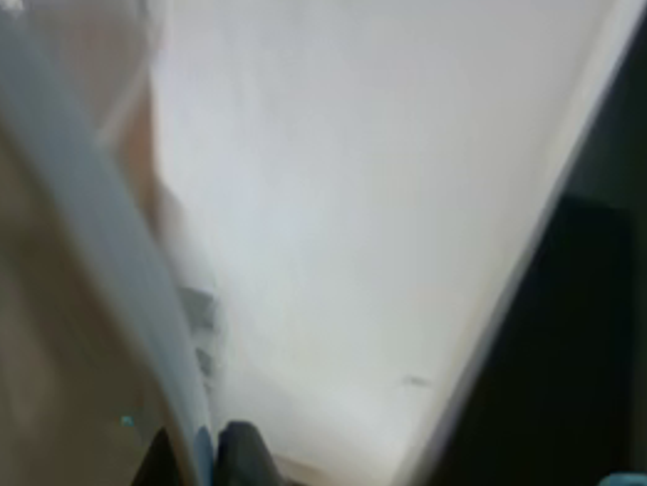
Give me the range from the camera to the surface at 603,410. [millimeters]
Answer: approximately 1120 mm
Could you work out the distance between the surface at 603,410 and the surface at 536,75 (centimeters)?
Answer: approximately 61.6 cm
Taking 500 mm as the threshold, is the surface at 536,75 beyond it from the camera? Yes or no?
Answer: yes
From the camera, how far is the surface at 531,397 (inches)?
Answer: approximately 44.8 in
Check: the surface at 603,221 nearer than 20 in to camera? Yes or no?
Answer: no
